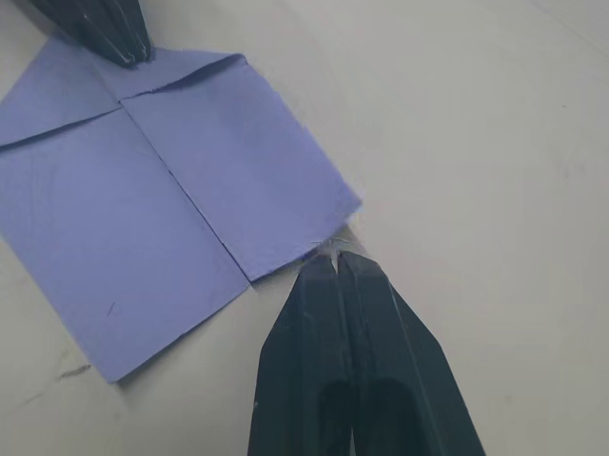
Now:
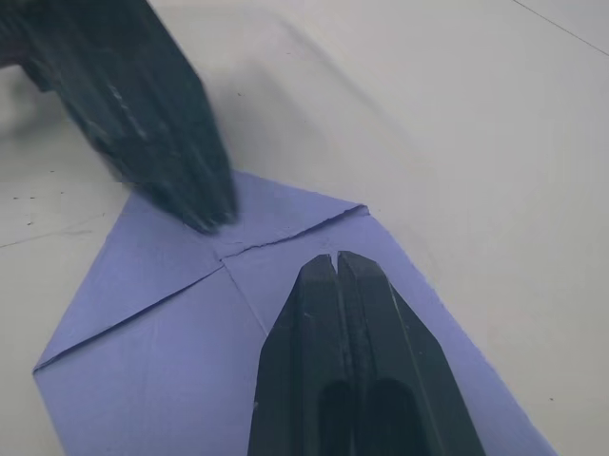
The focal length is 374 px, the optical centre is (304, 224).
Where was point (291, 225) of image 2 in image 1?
[176, 74]
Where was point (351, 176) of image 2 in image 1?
[239, 46]
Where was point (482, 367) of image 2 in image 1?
[328, 172]
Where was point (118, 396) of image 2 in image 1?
[20, 191]
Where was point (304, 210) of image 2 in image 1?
[189, 64]
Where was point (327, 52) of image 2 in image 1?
out of view
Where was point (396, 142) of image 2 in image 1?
[284, 22]
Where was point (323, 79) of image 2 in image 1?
out of view
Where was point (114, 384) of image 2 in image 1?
[16, 183]
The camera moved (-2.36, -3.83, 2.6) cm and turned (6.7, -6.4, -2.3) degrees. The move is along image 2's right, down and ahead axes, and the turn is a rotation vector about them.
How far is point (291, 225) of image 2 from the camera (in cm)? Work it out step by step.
Match in image 1: (176, 74)
Lens distortion: small
With the camera's turn undone = (176, 74) rotated by (-6.7, 6.4, 2.3) degrees = (230, 122)
Disparity in y = 122 - 225 = -103 px
Pixels from centre = 122 - 224 = -102 px
Depth = (focal length × move down - pixels from centre × move ahead) / disparity = (374 × (-3.83) - (-102) × 2.6) / (-103) = (-1432.42 - (-265.2)) / (-103) = -1167.22 / (-103) = 11.3 cm
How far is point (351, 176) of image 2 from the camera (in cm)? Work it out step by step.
Match in image 1: (239, 46)
Lens distortion: small
With the camera's turn undone = (239, 46) rotated by (-6.7, 6.4, 2.3) degrees = (289, 97)
Disparity in y = 97 - 176 = -79 px
Pixels from centre = 97 - 224 = -127 px
Depth = (focal length × move down - pixels from centre × move ahead) / disparity = (374 × (-3.83) - (-127) × 2.6) / (-79) = (-1432.42 - (-330.2)) / (-79) = -1102.22 / (-79) = 14.0 cm
